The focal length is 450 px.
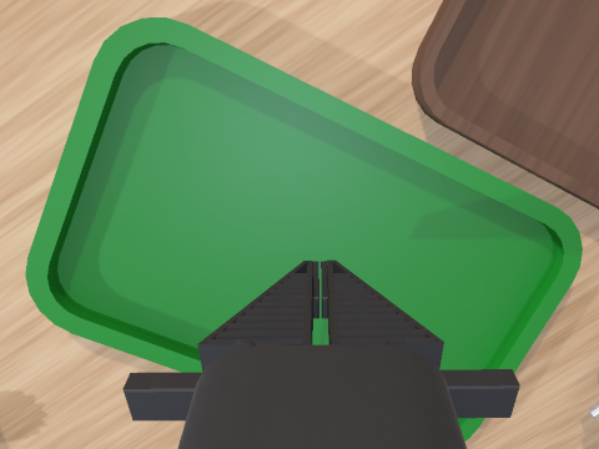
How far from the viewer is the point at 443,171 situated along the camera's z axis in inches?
6.43

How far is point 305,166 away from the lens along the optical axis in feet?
0.555

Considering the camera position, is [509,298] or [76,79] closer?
[76,79]

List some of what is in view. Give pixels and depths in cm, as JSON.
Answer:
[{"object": "tray", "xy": [270, 191], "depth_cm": 17.1}]

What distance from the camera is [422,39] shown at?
0.161 meters

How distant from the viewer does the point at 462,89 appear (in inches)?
6.43

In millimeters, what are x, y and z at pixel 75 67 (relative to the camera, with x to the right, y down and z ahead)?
(-77, -54, 161)

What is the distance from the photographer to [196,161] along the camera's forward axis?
16.7 centimetres

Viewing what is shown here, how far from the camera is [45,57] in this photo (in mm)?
159

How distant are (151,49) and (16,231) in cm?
8.6

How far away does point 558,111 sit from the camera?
0.166 m

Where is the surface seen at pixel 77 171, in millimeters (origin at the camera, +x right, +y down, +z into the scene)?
(-76, -18, 160)

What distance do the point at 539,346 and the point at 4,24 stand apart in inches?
9.51

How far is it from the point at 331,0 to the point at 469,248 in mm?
107

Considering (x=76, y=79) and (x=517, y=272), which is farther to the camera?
(x=517, y=272)

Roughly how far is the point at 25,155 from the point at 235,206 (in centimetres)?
7.7

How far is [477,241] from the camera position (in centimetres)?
17.9
